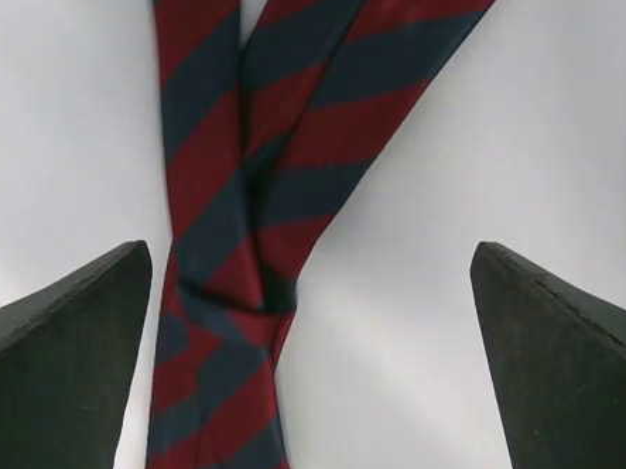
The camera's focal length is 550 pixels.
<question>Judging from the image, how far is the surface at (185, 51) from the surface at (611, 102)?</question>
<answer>16 cm</answer>
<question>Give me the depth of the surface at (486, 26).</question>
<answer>21 cm</answer>
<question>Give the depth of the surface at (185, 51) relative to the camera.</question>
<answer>22 cm</answer>
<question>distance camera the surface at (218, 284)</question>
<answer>23 cm</answer>
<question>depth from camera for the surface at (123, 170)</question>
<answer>24 cm</answer>
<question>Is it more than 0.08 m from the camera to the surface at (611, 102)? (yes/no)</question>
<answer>Yes</answer>
